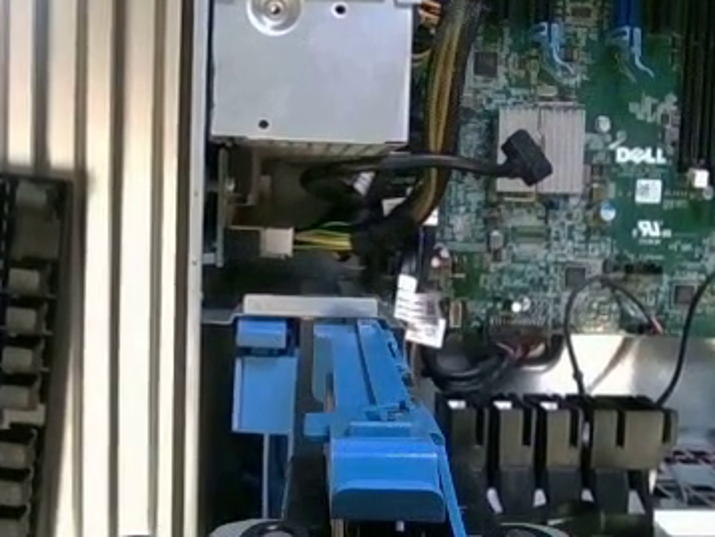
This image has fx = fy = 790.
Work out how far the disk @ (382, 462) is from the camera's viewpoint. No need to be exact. 5 in.
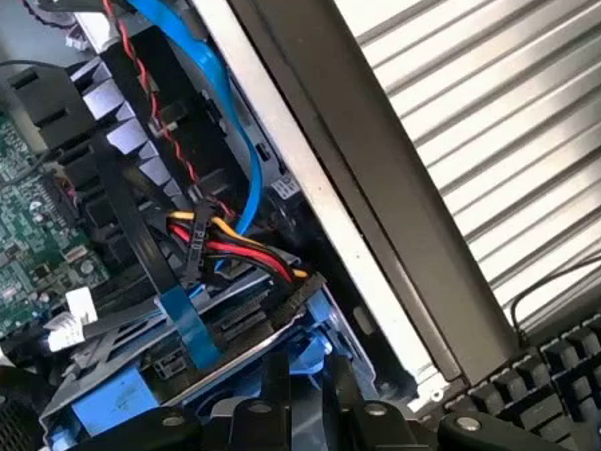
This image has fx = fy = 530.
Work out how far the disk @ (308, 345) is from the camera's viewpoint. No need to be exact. 9 in.
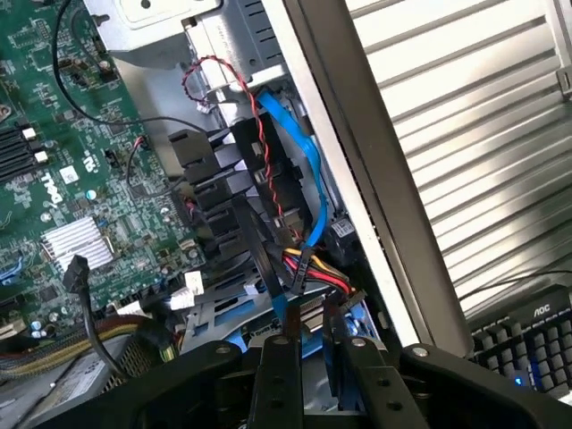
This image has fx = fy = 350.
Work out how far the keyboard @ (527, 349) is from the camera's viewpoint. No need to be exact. 16 in.
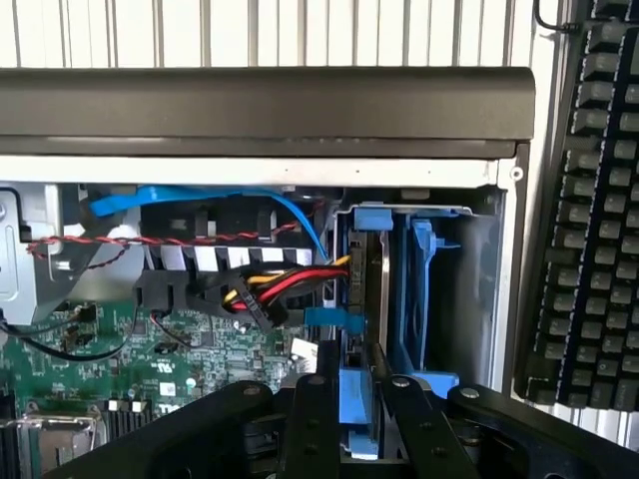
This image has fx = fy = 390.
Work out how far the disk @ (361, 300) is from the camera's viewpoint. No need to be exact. 7 in.
